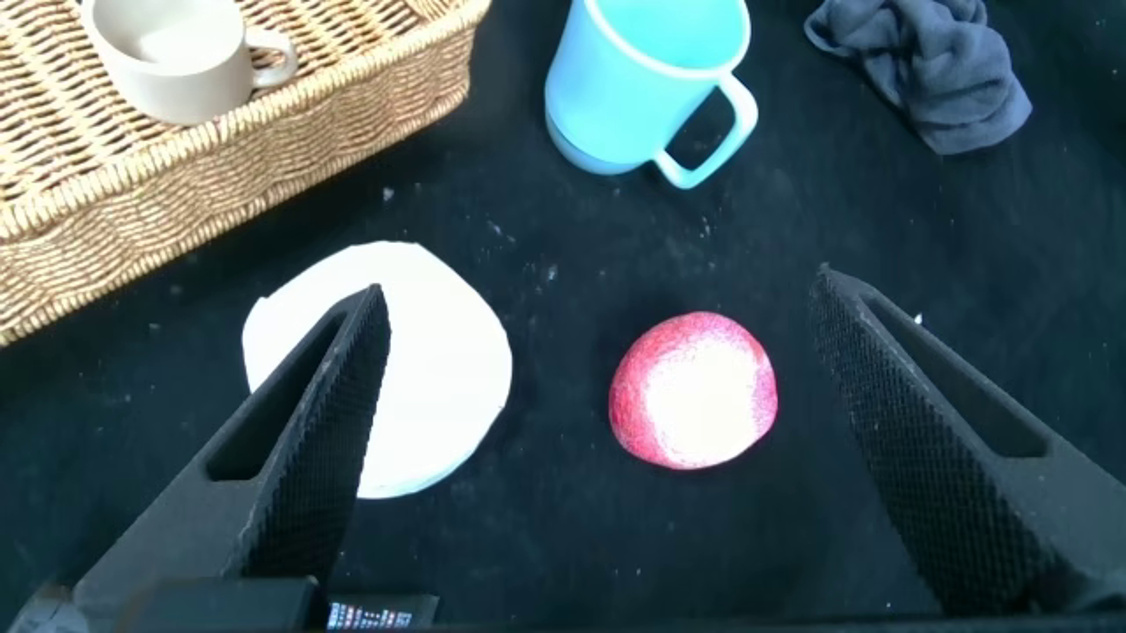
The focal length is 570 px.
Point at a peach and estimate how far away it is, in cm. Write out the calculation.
Location: (694, 391)
Endpoints: (609, 412), (773, 371)
Size in the image = √((773 − 609)² + (412 − 371)²) = 169 px
Real size ≈ 7.2 cm
Depth = focal length × real size / size in the image = 570 × 7.2 / 169 = 24.3 cm
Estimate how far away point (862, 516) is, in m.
0.29
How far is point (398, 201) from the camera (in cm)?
28.1
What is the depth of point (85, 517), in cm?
21.0
